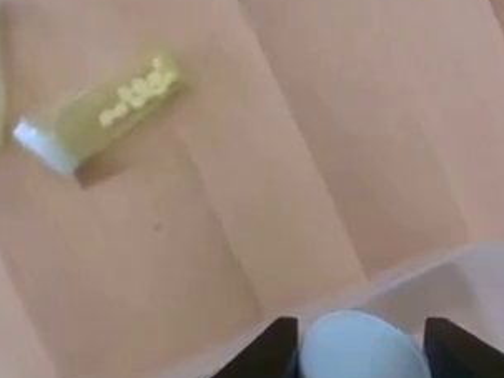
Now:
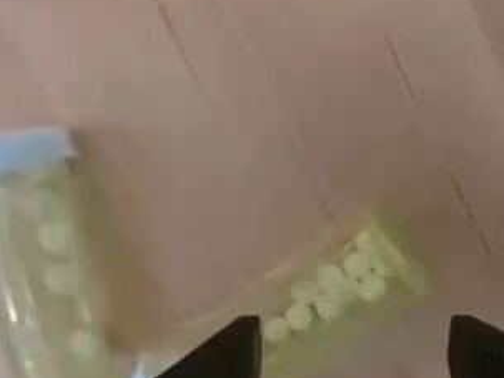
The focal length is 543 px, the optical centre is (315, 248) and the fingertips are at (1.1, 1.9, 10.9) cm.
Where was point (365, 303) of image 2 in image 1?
[156, 97]
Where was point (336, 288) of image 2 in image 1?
[143, 92]
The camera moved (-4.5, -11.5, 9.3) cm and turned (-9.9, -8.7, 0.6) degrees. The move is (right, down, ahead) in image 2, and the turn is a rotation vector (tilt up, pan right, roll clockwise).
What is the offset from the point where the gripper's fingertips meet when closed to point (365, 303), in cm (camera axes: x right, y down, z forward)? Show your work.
In image 1: (156, 97)
Lens distortion: small
Corrected for the turn = (156, 97) rotated by (9.9, 8.7, -0.6) degrees = (233, -2)
Disparity in y = -2 - 303 = -305 px
Pixels from centre = -2 - 248 = -250 px
Depth = (focal length * move down - pixels from centre * move ahead) / disparity = (543 * (-11.5) - (-250) * 9.3) / (-305) = (-6244.5 - (-2325)) / (-305) = -3919.5 / (-305) = 12.9 cm
Right of the camera = (x - centre x) * depth / focal length = (365 - 315) * 12.9 / 543 = 1.2 cm
Down from the camera = (y - centre y) * depth / focal length = (303 - 248) * 12.9 / 543 = 1.3 cm
From the fingertips = (right, down, depth) - fingertips = (1.2, 1.3, 12.9) - (1.1, 1.9, 10.9) = (0.1, -0.6, 2.0) cm
Between the fingers? no
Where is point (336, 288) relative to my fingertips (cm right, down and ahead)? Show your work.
In image 1: (143, 92)
Lens distortion: small
Corrected for the turn = (143, 92) rotated by (9.9, 8.7, -0.6) degrees = (220, -7)
Disparity in y = -7 - 288 = -295 px
Pixels from centre = -7 - 248 = -255 px
Depth = (focal length * move down - pixels from centre * move ahead) / disparity = (543 * (-11.5) - (-255) * 9.3) / (-295) = (-6244.5 - (-2371.5)) / (-295) = -3873 / (-295) = 13.1 cm
Right of the camera = (x - centre x) * depth / focal length = (336 - 315) * 13.1 / 543 = 0.5 cm
Down from the camera = (y - centre y) * depth / focal length = (288 - 248) * 13.1 / 543 = 1.0 cm
From the fingertips = (right, down, depth) - fingertips = (0.5, 1.0, 13.1) - (1.1, 1.9, 10.9) = (-0.6, -0.9, 2.2) cm
Between the fingers? no
